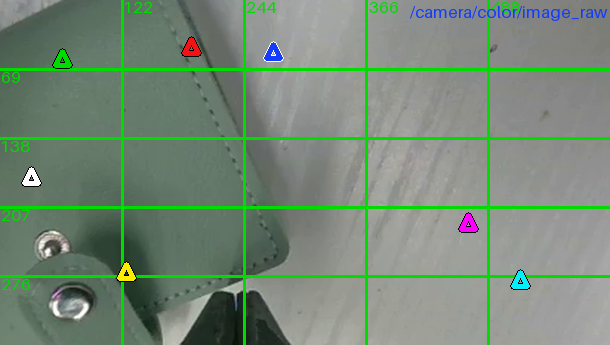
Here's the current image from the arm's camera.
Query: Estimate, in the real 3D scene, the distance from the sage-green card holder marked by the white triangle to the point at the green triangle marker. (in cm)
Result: The sage-green card holder marked by the white triangle and the point at the green triangle marker are 3 cm apart.
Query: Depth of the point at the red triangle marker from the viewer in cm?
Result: The estimated depth of the point at the red triangle marker from the camera is 14 cm.
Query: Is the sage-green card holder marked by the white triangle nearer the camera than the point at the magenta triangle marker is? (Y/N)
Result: Y
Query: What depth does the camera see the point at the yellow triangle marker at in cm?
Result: Along the camera's viewing axis, the point at the yellow triangle marker is 15 cm out.
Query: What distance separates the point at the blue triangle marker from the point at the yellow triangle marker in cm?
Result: The direct distance between the point at the blue triangle marker and the point at the yellow triangle marker works out to 6 cm.
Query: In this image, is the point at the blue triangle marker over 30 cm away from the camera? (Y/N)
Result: N
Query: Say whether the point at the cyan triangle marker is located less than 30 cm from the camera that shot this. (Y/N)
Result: Y
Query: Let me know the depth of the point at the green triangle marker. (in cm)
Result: The range from the camera to the point at the green triangle marker is 14 cm.
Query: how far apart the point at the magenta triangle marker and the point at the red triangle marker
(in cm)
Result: Straight-line distance, the point at the magenta triangle marker to the point at the red triangle marker: 8 cm.
